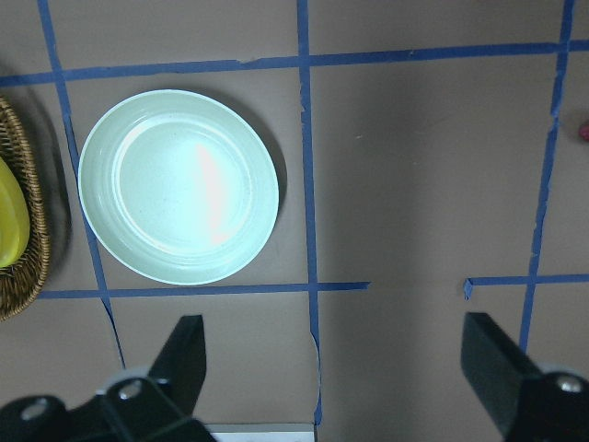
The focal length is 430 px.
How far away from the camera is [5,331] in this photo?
1.687 ft

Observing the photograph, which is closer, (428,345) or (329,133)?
(329,133)

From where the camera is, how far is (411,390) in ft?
1.721

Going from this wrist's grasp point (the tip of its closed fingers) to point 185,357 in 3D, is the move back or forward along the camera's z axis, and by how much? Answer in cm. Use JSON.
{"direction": "back", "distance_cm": 3.9}

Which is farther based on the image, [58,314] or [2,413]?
[58,314]

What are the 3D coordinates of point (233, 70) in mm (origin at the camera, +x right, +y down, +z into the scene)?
(-65, -141, 408)

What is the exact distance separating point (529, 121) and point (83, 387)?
594 millimetres

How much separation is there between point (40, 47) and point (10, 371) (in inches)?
15.47

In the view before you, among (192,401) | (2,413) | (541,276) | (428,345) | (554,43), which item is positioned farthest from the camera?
(428,345)

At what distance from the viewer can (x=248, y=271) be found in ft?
1.568

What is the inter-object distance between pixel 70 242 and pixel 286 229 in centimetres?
23.9

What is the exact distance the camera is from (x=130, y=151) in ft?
1.405

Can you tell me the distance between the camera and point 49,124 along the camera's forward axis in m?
0.431

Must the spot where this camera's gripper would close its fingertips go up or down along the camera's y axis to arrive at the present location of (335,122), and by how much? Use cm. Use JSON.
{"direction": "up", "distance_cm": 13.3}

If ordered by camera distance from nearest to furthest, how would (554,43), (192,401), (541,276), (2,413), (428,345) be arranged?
(2,413)
(192,401)
(554,43)
(541,276)
(428,345)

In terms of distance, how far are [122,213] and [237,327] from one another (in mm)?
181

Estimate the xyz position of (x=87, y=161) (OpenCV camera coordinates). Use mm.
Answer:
(-209, -56, 420)

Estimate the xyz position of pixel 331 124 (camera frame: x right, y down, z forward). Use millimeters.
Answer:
(29, -93, 422)

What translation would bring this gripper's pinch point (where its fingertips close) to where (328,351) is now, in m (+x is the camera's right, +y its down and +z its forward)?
(0.020, 0.118, 0.350)

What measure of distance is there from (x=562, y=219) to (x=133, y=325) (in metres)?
0.489

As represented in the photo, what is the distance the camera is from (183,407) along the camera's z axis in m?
0.115

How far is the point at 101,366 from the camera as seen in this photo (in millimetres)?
527

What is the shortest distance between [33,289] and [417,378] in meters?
0.441

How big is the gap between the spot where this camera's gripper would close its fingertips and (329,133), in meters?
0.294

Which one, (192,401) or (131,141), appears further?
(131,141)

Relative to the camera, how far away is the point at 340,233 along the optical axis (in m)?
0.460

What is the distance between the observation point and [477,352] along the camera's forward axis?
0.133 metres
